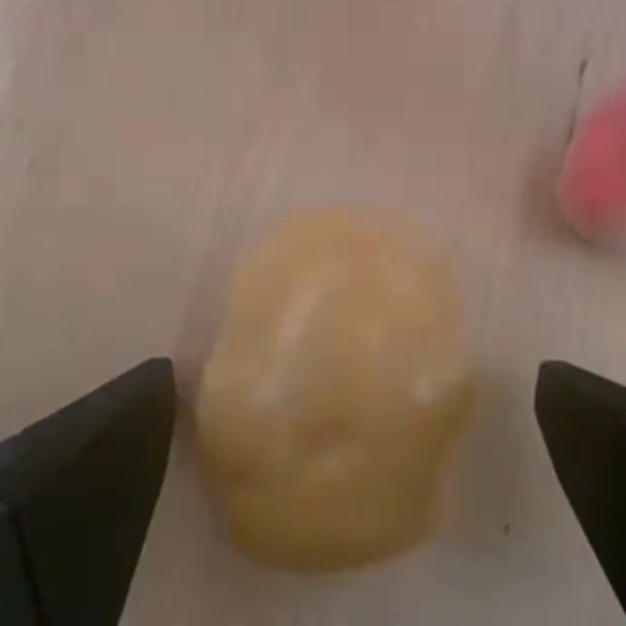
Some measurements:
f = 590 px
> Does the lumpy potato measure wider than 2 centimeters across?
yes
